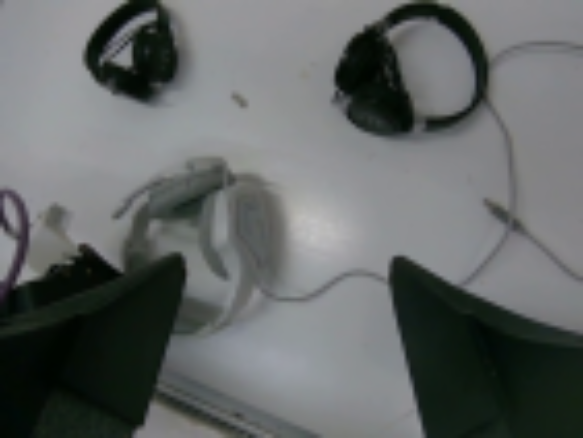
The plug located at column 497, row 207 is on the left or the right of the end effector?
right
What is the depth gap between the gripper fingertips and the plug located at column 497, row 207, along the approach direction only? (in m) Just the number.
0.182
